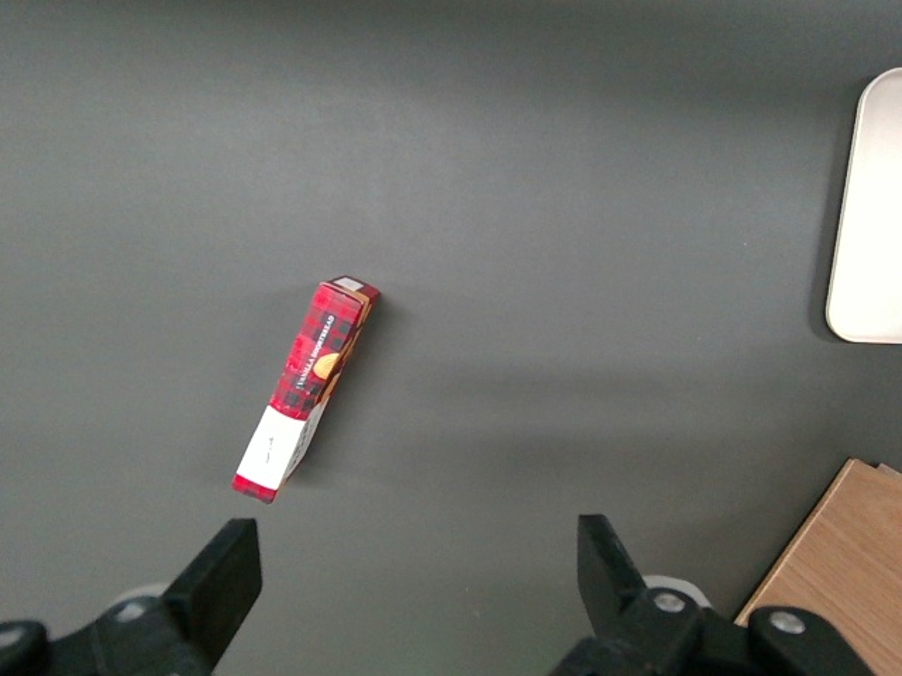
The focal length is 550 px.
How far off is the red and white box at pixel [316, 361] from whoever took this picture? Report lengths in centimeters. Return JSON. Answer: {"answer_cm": 47.8}
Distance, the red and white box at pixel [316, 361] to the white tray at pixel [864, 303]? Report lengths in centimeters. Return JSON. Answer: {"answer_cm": 55.9}
